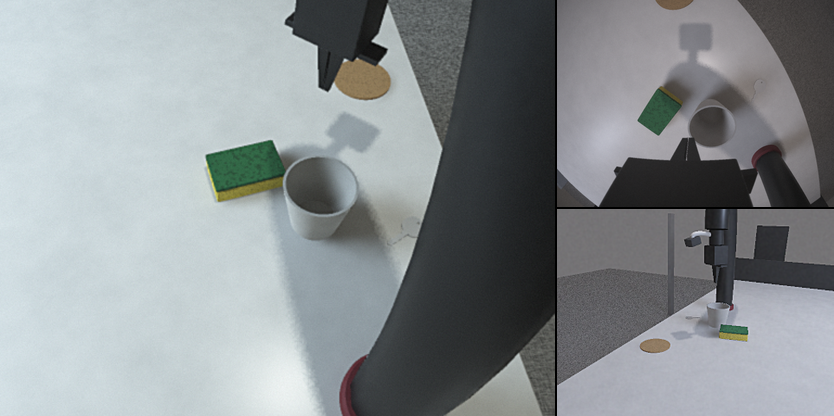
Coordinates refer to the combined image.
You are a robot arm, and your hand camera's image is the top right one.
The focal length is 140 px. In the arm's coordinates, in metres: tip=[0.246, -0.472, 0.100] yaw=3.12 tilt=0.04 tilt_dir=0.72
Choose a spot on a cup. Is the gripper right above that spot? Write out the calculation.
Cup: pixel (712, 124)
Going straight down, the gripper lands at: (695, 94)
Offset right in the image ≈ 0.036 m
Offset up in the image ≈ -0.067 m
Image right, in the arm's axes = (cos(yaw), sin(yaw)) = (cos(3.12), sin(3.12)) = (-1.000, 0.022)
Image up, in the arm's axes = (-sin(yaw), cos(yaw)) = (-0.022, -1.000)
Move = offset right · image right + offset up · image up = 0.036 · (-1.000, 0.022) + (-0.067) · (-0.022, -1.000) = (-0.035, 0.068) m
New position = tip + move = (0.246, -0.472) + (-0.035, 0.068) = (0.211, -0.404) m
Distance to move = √((-0.035)² + 0.068²) = 0.076 m
Lined up (within 0.02 m)? 0.076 ≥ 0.02, so no
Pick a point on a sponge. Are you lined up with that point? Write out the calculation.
Sponge: pixel (660, 111)
Going straight down, the gripper lands at: (695, 94)
Offset right in the image ≈ -0.071 m
Offset up in the image ≈ -0.027 m
Image right, in the arm's axes = (cos(yaw), sin(yaw)) = (cos(3.12), sin(3.12)) = (-1.000, 0.022)
Image up, in the arm's axes = (-sin(yaw), cos(yaw)) = (-0.022, -1.000)
Move = offset right · image right + offset up · image up = -0.071 · (-1.000, 0.022) + (-0.027) · (-0.022, -1.000) = (0.072, 0.025) m
New position = tip + move = (0.246, -0.472) + (0.072, 0.025) = (0.318, -0.447) m
Distance to move = √(0.072² + 0.025²) = 0.076 m
Lined up (within 0.02 m)? 0.076 ≥ 0.02, so no
